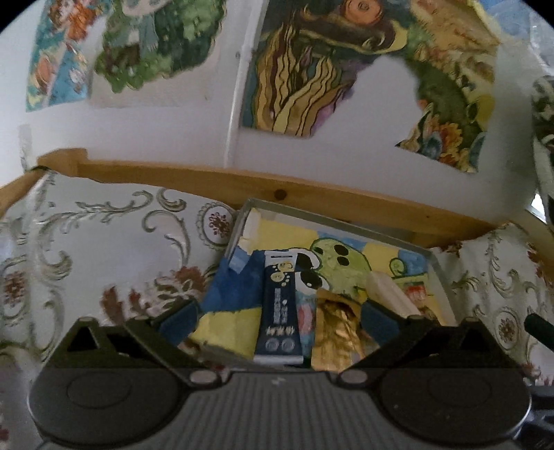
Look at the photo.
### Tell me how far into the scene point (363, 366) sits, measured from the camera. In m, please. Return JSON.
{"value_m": 0.063}

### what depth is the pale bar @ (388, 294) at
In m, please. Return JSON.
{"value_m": 0.289}

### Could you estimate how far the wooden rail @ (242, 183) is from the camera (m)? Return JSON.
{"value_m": 0.393}

